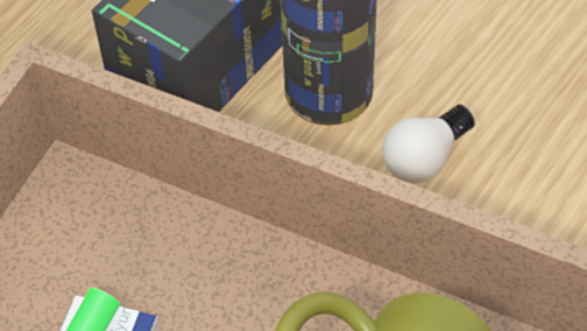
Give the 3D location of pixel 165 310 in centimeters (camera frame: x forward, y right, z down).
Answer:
(72.0, -6.8, 7.8)

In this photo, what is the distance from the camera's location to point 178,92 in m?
0.752

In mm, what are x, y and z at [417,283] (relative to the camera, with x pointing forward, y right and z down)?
(725, 67, 64)

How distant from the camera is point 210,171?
73.4 cm

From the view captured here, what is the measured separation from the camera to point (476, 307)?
716mm

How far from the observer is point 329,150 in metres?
0.780

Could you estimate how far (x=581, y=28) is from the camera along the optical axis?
0.828m

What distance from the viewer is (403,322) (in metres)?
0.603

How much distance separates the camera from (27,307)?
2.372ft

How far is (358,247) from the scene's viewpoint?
2.383ft

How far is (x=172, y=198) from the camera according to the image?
760 millimetres

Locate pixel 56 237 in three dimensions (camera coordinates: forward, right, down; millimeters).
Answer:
(748, -132, 40)
